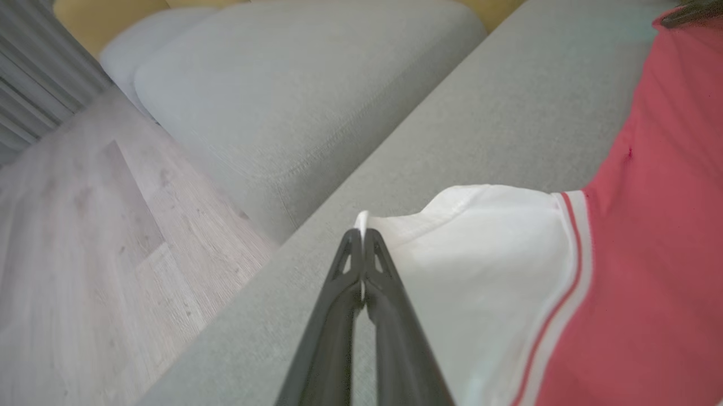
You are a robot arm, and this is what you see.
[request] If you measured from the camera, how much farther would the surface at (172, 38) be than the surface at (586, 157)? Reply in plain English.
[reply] 0.811 meters.
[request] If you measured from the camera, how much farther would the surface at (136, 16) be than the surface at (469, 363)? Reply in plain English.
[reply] 1.558 meters.
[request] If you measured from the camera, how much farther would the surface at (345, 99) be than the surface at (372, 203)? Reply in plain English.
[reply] 0.163 meters.
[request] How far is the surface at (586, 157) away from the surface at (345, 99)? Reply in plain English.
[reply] Roughly 0.315 meters.
